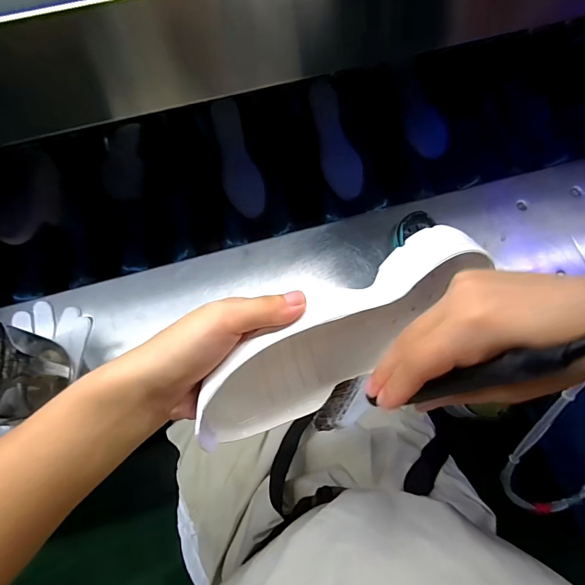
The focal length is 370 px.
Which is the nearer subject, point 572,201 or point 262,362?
point 262,362

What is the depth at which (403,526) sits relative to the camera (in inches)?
9.60

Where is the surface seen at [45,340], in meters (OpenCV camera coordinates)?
(-0.374, 0.073, 0.565)

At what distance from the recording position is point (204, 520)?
48.3 centimetres

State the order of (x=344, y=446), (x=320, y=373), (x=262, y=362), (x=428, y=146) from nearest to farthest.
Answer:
(x=262, y=362) < (x=320, y=373) < (x=344, y=446) < (x=428, y=146)

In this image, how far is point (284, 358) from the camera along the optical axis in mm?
250

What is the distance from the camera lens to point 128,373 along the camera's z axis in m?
0.20

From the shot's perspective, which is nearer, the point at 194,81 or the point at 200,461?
the point at 200,461

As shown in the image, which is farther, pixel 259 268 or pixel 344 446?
pixel 259 268

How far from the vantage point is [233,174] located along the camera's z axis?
69.9 centimetres

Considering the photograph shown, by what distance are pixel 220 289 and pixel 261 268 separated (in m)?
0.08

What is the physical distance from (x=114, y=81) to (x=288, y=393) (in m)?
0.71

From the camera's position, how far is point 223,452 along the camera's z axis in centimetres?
54.5

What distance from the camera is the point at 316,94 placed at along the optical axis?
2.327 feet

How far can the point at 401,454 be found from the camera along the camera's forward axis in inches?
17.83

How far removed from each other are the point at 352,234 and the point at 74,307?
1.580 feet

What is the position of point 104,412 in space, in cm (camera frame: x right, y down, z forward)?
(-10.3, 6.6, 20.4)

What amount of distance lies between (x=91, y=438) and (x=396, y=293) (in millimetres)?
200

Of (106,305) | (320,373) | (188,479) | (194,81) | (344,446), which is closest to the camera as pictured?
(320,373)

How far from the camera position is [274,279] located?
621 millimetres

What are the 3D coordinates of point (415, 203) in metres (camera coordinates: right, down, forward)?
(0.226, -0.163, 0.682)

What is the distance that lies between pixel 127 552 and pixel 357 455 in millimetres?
1519

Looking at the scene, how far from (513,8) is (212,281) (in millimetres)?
788
